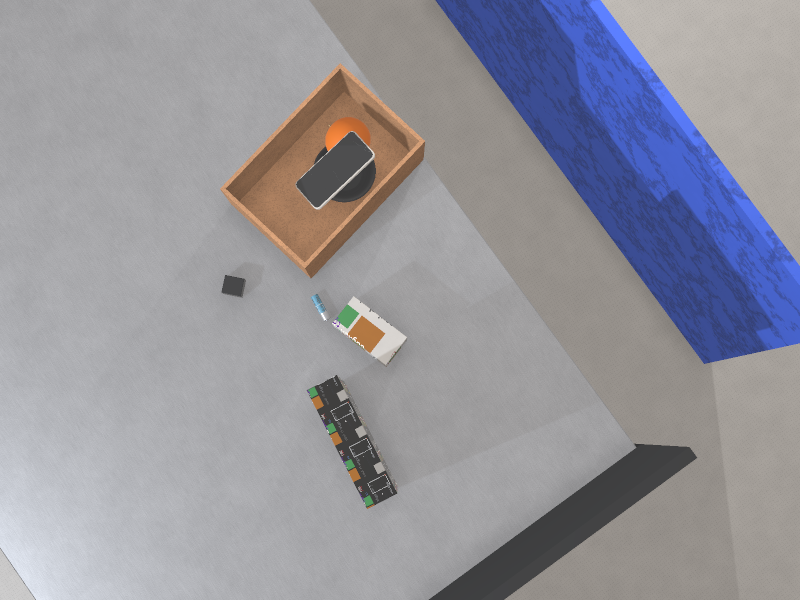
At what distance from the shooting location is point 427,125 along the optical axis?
11.255 feet

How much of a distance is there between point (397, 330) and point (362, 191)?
26.9 centimetres

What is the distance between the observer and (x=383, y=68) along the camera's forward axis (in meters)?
3.443

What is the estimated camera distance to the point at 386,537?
255.9 cm

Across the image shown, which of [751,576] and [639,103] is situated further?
[751,576]

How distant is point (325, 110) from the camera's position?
2.624m

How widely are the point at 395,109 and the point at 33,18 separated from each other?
3.395ft

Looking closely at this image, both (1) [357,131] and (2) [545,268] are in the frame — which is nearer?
(1) [357,131]

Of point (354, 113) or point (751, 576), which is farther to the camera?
point (751, 576)

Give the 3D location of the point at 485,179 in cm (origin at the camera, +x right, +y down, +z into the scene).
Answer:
(20.4, -28.8, 341.9)

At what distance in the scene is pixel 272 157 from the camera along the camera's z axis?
8.397 feet

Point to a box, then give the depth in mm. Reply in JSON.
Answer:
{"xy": [369, 331], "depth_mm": 2515}

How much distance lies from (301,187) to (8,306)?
0.585m

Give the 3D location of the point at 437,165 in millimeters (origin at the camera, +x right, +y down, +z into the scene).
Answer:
(90, -322, 3422)

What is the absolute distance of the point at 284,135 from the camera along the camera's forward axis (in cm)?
250.4

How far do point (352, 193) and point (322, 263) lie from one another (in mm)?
142

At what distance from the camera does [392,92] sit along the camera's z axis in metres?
3.438

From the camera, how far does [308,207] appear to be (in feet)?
8.563
